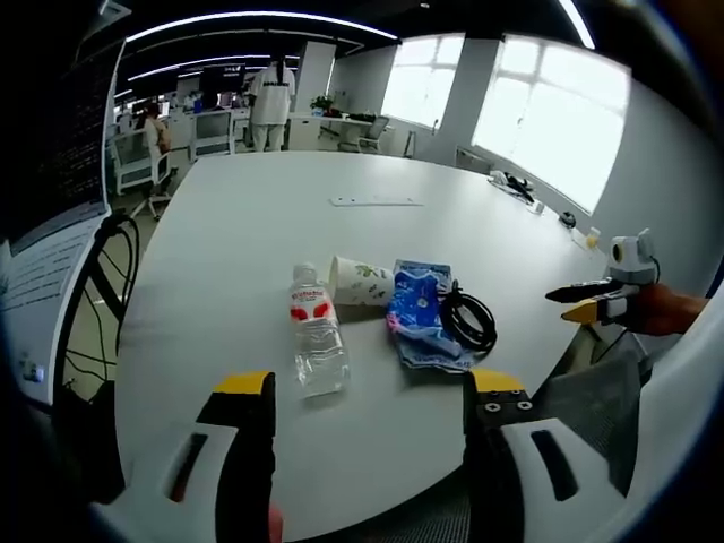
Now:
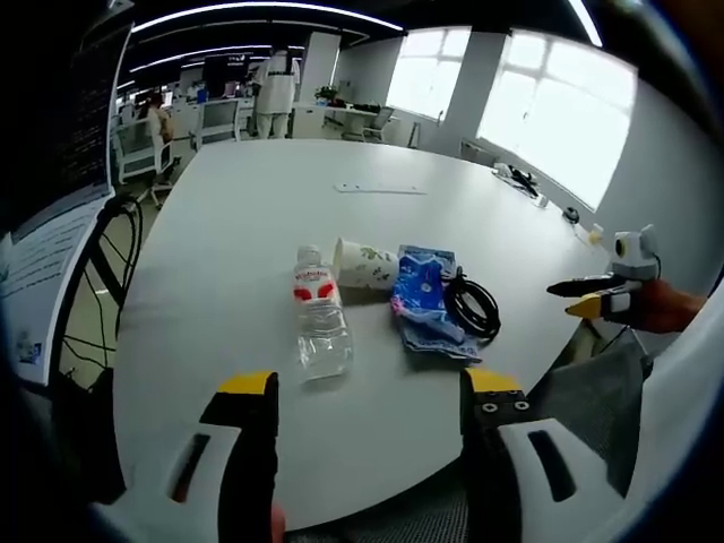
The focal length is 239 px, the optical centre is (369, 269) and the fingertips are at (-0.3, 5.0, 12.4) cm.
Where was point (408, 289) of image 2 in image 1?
[404, 304]
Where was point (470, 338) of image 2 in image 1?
[466, 352]
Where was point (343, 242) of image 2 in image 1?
[338, 260]
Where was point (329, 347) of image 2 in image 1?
[326, 366]
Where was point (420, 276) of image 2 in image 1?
[416, 291]
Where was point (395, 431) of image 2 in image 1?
[393, 445]
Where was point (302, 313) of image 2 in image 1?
[299, 332]
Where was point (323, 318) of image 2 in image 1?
[319, 338]
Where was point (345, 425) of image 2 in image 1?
[343, 440]
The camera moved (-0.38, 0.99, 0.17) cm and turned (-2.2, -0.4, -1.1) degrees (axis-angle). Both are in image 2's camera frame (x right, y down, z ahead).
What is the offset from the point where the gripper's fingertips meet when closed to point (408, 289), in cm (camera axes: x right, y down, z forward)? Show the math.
Same point in image 1: (404, 304)
Lens distortion: small
Corrected for the turn = (404, 304) rotated by (2.2, 0.4, 1.1) degrees = (405, 295)
Disparity in y = 295 - 289 = 6 px, too small to triangulate
Depth by eye: about 33.4 cm
Right of the camera: about 5.6 cm
Down from the camera: about 2.7 cm
From the fingertips = (right, down, depth) - fingertips = (5.6, 2.7, 33.4) - (-0.3, 5.0, 12.4) = (5.9, -2.3, 21.0) cm
Between the fingers? no
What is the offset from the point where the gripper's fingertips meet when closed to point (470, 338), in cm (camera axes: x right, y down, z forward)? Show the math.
Same point in image 1: (466, 352)
Lens distortion: small
Corrected for the turn = (466, 352) rotated by (2.2, 0.4, 1.1) degrees = (465, 344)
Disparity in y = 344 - 338 = 6 px, too small to triangulate
Depth by eye: about 29.9 cm
Right of the camera: about 13.9 cm
Down from the camera: about 9.5 cm
From the fingertips = (right, down, depth) - fingertips = (13.9, 9.5, 29.9) - (-0.3, 5.0, 12.4) = (14.2, 4.5, 17.5) cm
Between the fingers? no
